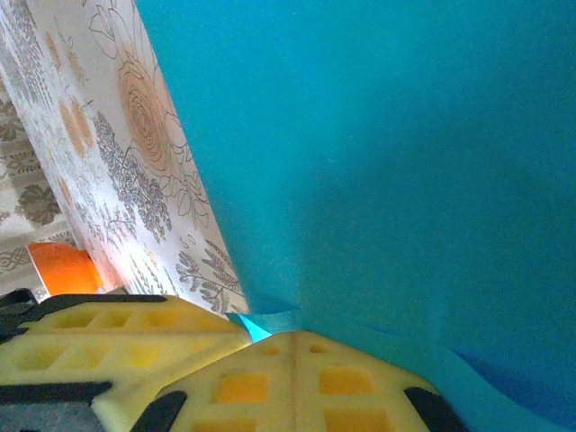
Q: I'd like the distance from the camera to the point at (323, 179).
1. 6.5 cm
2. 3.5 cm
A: 1
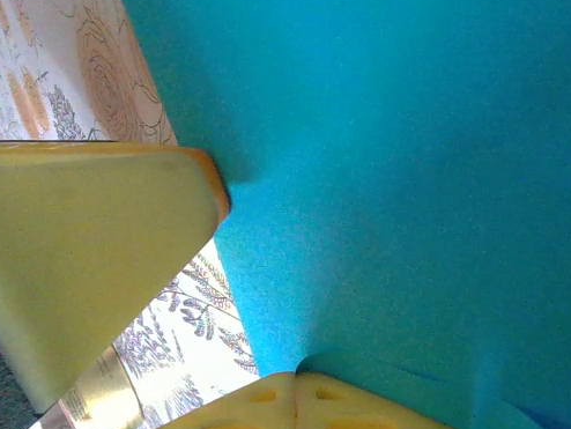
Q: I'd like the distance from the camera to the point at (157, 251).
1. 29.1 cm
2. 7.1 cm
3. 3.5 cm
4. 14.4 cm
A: 2
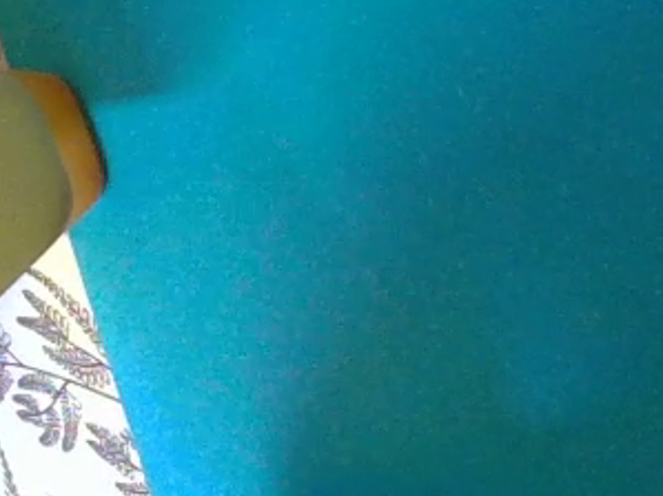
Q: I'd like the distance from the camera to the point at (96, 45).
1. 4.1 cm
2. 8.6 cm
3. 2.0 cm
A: 2
